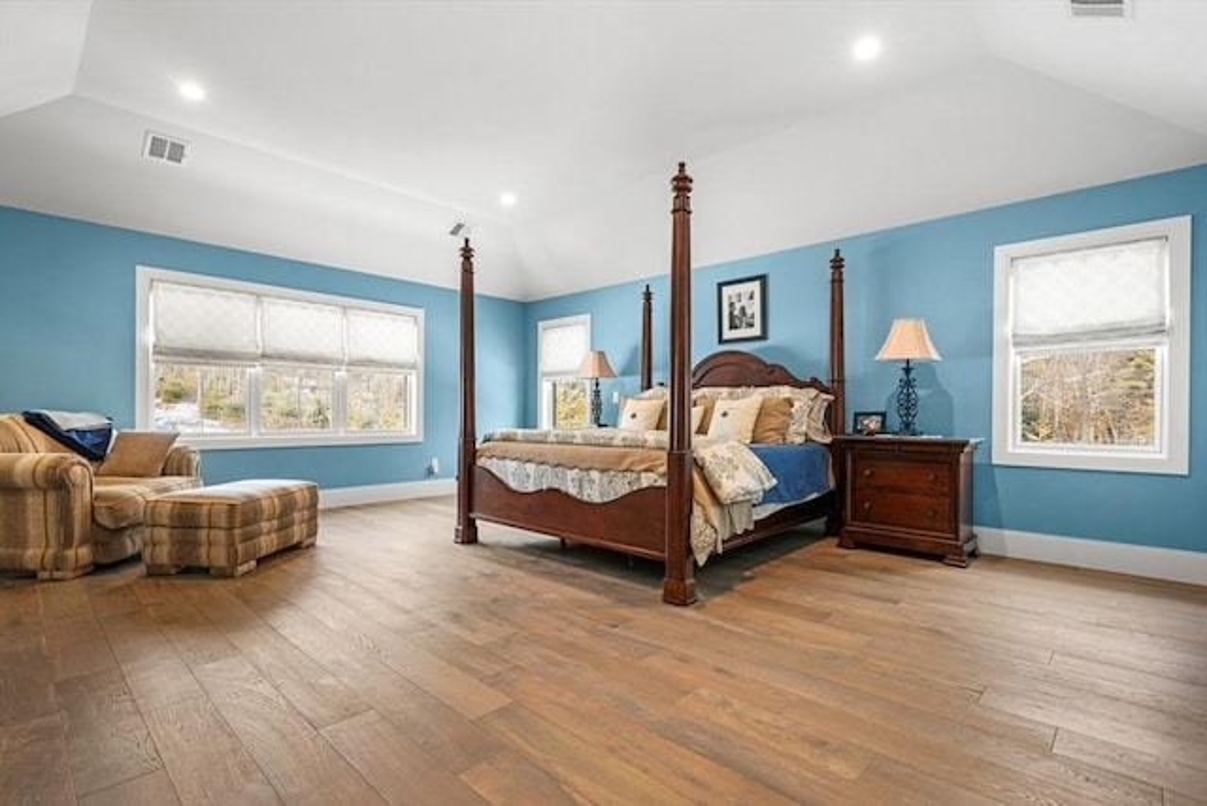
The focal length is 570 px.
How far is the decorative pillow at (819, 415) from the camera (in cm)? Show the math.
Edges: (820, 393), (819, 442)
True size ≈ 37.7 cm
Size in pixels = √((820 − 819)² + (442 − 393)²) = 49 px
Depth = focal length × true size ÷ size in pixels = 570 × 37.7 ÷ 49 = 438.6 cm
